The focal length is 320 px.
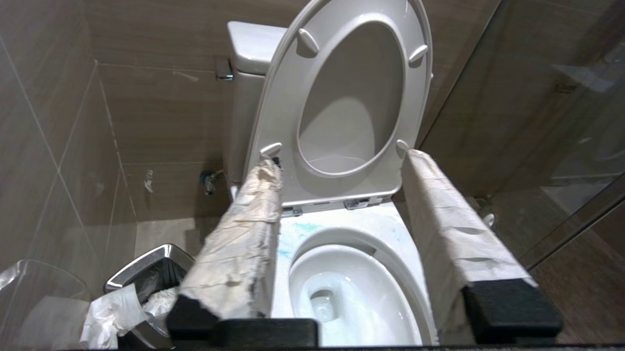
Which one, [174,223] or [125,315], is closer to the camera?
[125,315]

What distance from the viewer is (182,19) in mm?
674

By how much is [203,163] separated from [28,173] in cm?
60.3

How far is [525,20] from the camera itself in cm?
87.4

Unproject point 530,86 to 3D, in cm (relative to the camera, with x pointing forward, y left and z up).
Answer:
(102.3, -70.7, 28.8)

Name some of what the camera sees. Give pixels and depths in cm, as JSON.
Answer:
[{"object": "cleaner", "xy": [298, 231], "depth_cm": 65.1}, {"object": "raised seat", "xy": [342, 97], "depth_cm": 60.9}, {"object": "toilet bowl", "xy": [351, 292], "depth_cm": 77.0}]

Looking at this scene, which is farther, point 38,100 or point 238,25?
point 238,25

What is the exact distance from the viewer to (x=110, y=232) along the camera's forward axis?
734 mm

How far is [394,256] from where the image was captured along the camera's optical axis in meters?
0.693

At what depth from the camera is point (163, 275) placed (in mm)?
738

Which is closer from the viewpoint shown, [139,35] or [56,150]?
[56,150]

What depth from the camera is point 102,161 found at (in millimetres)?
707

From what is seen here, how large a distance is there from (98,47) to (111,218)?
386 mm

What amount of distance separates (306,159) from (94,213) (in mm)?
438

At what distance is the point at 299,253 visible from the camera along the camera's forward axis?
649 millimetres

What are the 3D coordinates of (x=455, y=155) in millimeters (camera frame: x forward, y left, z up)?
(1199, -541, 74)

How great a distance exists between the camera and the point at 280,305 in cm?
52.9

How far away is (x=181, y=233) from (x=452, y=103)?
1011 millimetres
